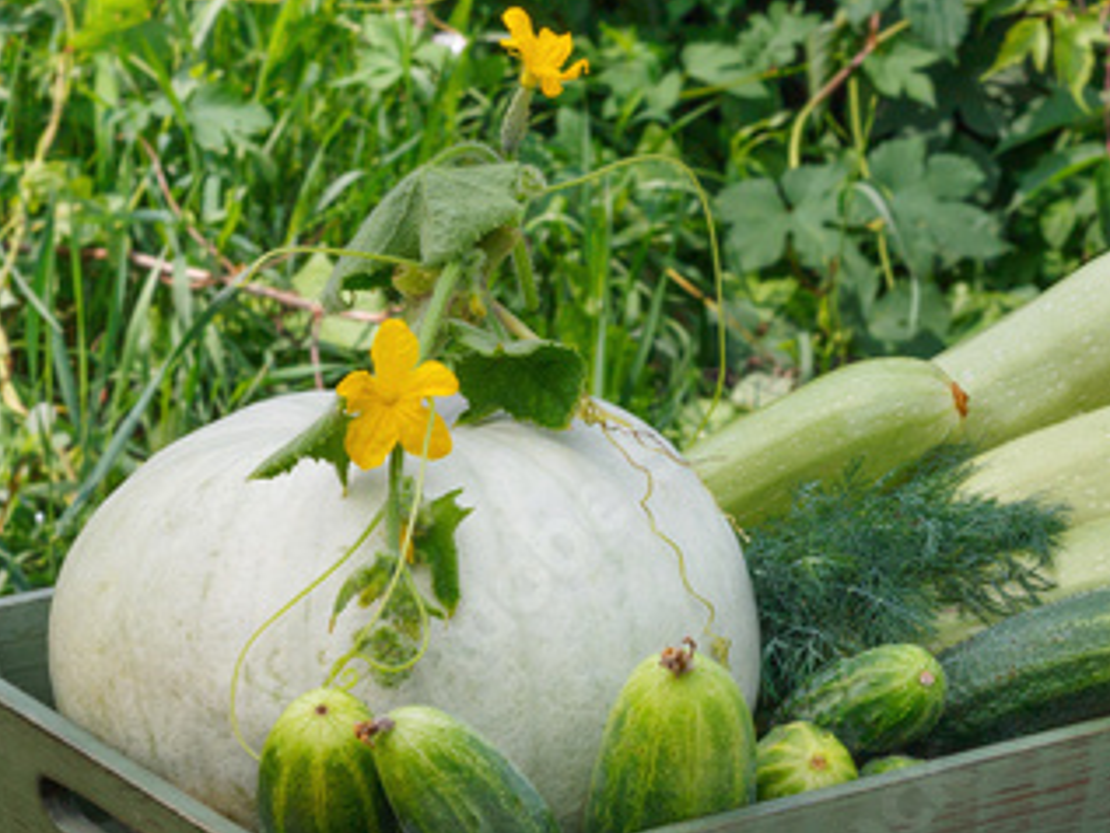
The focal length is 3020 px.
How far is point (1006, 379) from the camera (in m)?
1.351
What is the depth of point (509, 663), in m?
1.076
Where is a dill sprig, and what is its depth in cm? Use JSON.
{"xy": [891, 565], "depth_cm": 124.0}
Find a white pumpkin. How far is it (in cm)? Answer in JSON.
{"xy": [477, 659], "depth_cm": 107.2}
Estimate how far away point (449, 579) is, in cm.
106.1
